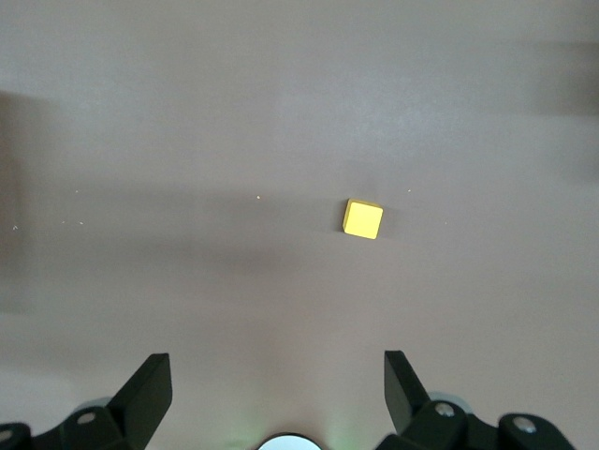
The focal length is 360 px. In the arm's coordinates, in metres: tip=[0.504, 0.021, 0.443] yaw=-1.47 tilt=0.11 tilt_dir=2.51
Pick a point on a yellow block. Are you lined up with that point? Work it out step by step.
Yellow block: pixel (362, 215)
Where the gripper would land: (311, 210)
Error right in the picture ≈ 0.079 m
Error up in the picture ≈ 0.000 m
Picture right, in the arm's axes = (cos(yaw), sin(yaw)) = (cos(-1.47), sin(-1.47)) = (0.101, -0.995)
Picture up, in the arm's axes = (-sin(yaw), cos(yaw)) = (0.995, 0.101)
Move = error right * picture right + error up * picture up = 0.079 * (0.101, -0.995) + 0.000 * (0.995, 0.101) = (0.008, -0.079) m
Goal = tip + move = (0.504, 0.021) + (0.008, -0.079) = (0.512, -0.058) m
Length of the move = sqrt(0.008^2 + (-0.079)^2) = 0.079 m
Lined up (within 0.02 m)? 0.079 >= 0.02, so no
